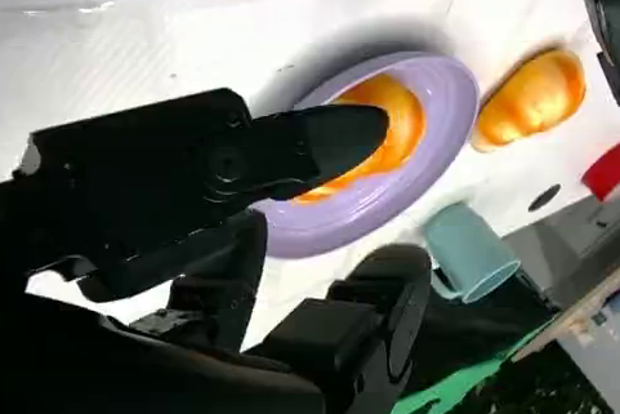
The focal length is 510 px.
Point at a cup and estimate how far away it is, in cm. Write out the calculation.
Position in the image: (471, 256)
Opposite edges: (428, 220), (491, 290)
Apparent size = sqrt((491 - 428)^2 + (290 - 220)^2) = 94 px
True size: about 11.0 cm
Distance from the camera = focal length * true size / apparent size = 510 * 11.0 / 94 = 59.7 cm
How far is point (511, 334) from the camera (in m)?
1.137
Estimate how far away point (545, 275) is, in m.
2.000
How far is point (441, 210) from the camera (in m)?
0.572
